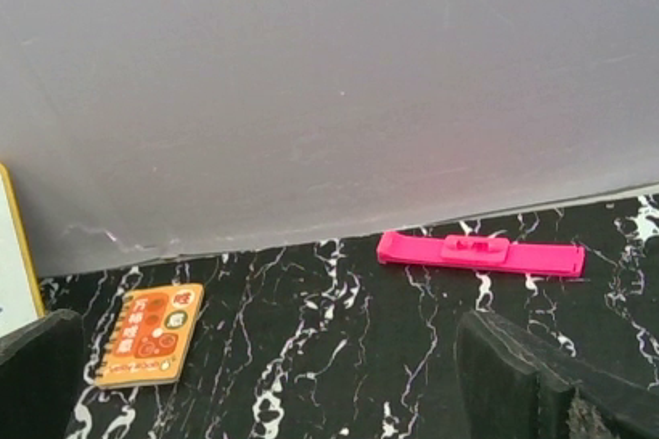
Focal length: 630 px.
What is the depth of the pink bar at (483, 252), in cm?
48.1
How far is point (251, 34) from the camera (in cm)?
48.2
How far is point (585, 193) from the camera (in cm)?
51.5
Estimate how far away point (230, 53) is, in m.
0.50
